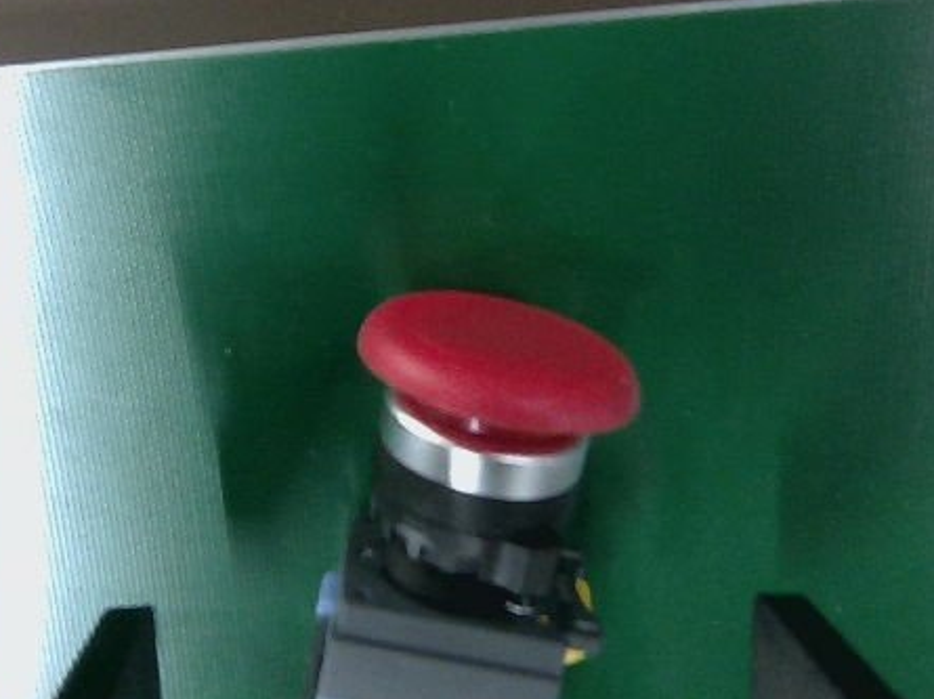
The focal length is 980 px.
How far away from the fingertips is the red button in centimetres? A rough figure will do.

5 cm

